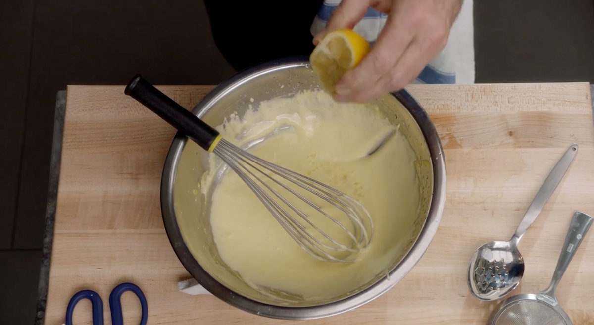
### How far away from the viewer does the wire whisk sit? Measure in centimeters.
about 58.3 cm

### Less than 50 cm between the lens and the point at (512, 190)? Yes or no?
no

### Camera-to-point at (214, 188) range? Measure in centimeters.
about 64.2 cm

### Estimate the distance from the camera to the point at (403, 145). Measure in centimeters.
about 59.2 cm

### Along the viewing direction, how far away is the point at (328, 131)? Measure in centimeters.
about 64.8 cm

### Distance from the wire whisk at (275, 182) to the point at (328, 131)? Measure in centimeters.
about 10.4 cm

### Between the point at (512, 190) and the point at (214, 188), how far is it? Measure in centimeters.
about 33.0 cm

